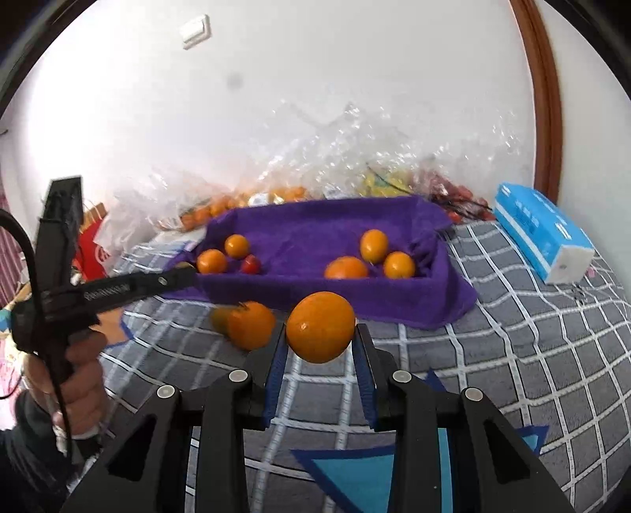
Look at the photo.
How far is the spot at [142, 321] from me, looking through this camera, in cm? The camera is 25.0 cm from the spot at [142, 321].
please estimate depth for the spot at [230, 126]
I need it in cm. Looks like 47.8 cm.
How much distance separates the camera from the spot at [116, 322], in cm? About 25.5 cm from the camera.
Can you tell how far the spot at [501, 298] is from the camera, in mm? About 189 mm.
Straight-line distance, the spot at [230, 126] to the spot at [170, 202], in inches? approx 9.2 in
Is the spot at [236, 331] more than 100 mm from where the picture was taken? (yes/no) yes
